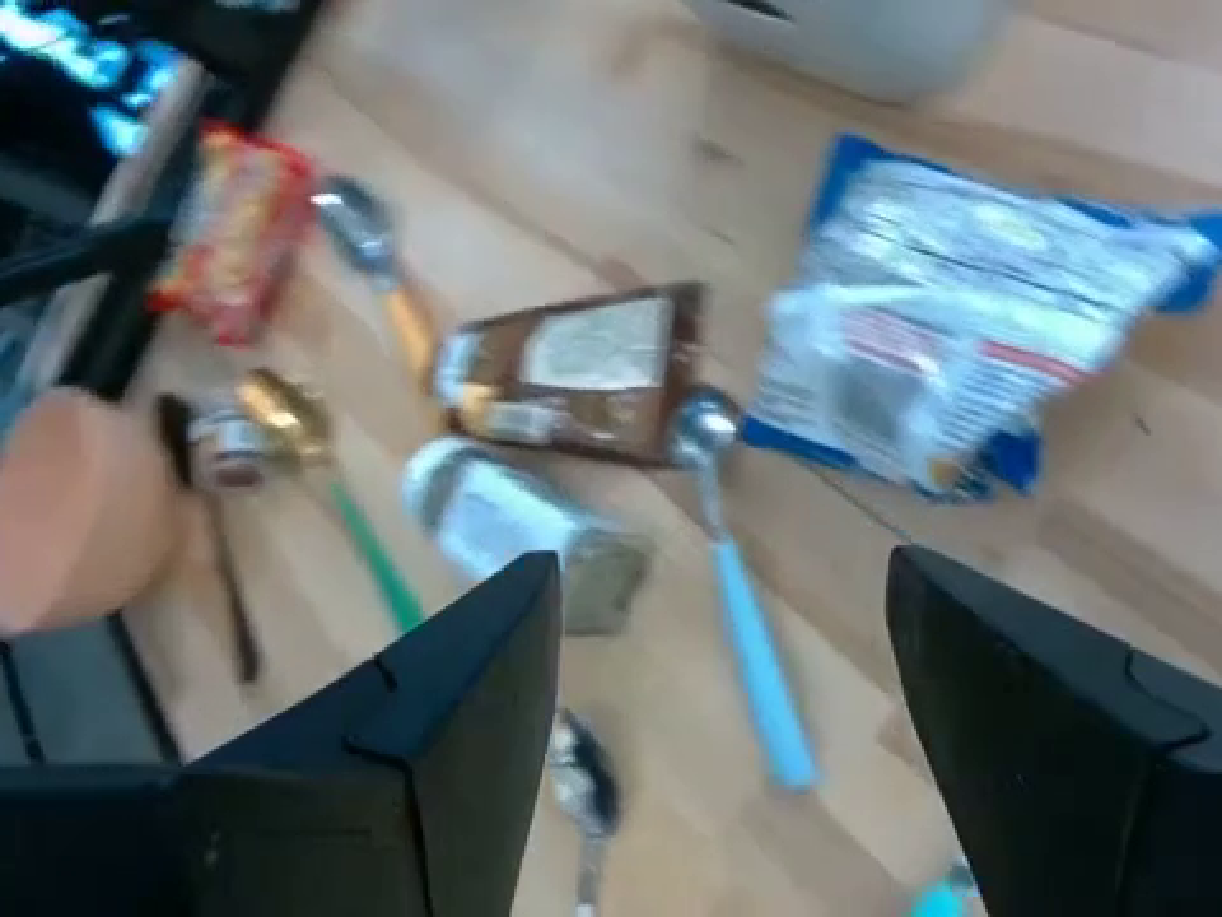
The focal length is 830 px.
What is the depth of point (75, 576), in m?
0.464
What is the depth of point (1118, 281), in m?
0.210
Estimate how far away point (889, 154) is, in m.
0.285
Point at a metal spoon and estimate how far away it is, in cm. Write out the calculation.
Position in the image: (709, 416)
Opposite edges: (697, 391), (780, 782)
Size in the image = √((780 - 697)² + (782 - 391)²) = 400 px
Real size ≈ 14.9 cm
Depth = focal length × real size / size in the image = 830 × 14.9 / 400 = 30.9 cm
